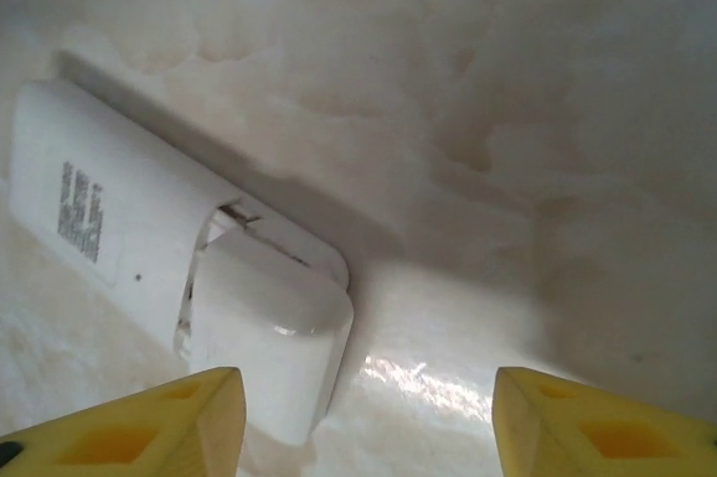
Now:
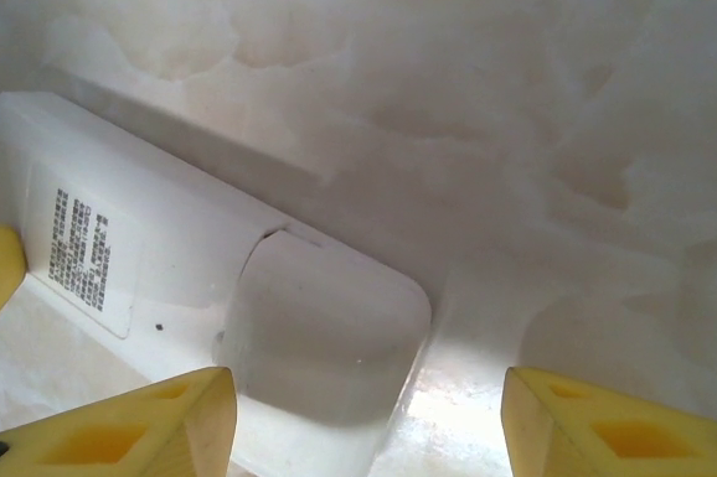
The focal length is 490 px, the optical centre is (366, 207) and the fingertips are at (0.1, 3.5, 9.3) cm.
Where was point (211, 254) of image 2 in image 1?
[176, 218]
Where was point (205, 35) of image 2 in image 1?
[176, 36]
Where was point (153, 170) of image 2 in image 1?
[136, 148]
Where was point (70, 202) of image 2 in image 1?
[74, 172]
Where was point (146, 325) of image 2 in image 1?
[129, 275]
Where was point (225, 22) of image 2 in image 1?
[190, 25]
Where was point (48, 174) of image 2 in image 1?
[58, 149]
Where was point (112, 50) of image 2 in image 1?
[110, 50]
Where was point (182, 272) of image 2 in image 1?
[154, 232]
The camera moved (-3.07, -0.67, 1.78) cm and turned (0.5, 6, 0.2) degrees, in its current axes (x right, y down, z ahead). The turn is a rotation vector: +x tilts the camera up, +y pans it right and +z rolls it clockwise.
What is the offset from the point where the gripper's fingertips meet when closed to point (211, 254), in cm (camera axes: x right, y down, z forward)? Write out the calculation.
In image 1: (176, 218)
Lens distortion: small
Without the rotation = (176, 218) rotated by (-0.5, -6, -0.2) degrees = (114, 224)
Parallax in x = 114 - 211 = -97 px
Pixels from centre = 114 - 366 = -252 px
Depth = (focal length × move right - pixels from centre × move ahead) / parallax = (490 × (-3.07) - (-252) × 1.78) / (-97) = (-1504.3 - (-448.56)) / (-97) = -1055.74 / (-97) = 10.9 cm
Right of the camera = (x - centre x) × depth / focal length = (211 - 366) × 10.9 / 490 = -3.4 cm
Down from the camera = (y - centre y) × depth / focal length = (254 - 207) × 10.9 / 490 = 1.0 cm
From the fingertips = (right, down, depth) - fingertips = (-3.4, 1.0, 10.9) - (0.1, 3.5, 9.3) = (-3.5, -2.5, 1.6) cm
Between the fingers? no
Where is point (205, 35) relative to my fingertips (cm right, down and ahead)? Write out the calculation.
In image 1: (176, 36)
Lens distortion: small
Without the rotation = (176, 36) rotated by (-0.5, -6, -0.2) degrees = (114, 33)
Parallax in x = 114 - 205 = -91 px
Pixels from centre = 114 - 366 = -252 px
Depth = (focal length × move right - pixels from centre × move ahead) / parallax = (490 × (-3.07) - (-252) × 1.78) / (-91) = (-1504.3 - (-448.56)) / (-91) = -1055.74 / (-91) = 11.6 cm
Right of the camera = (x - centre x) × depth / focal length = (205 - 366) × 11.6 / 490 = -3.8 cm
Down from the camera = (y - centre y) × depth / focal length = (35 - 207) × 11.6 / 490 = -4.1 cm
From the fingertips = (right, down, depth) - fingertips = (-3.8, -4.1, 11.6) - (0.1, 3.5, 9.3) = (-3.9, -7.6, 2.3) cm
Between the fingers? no
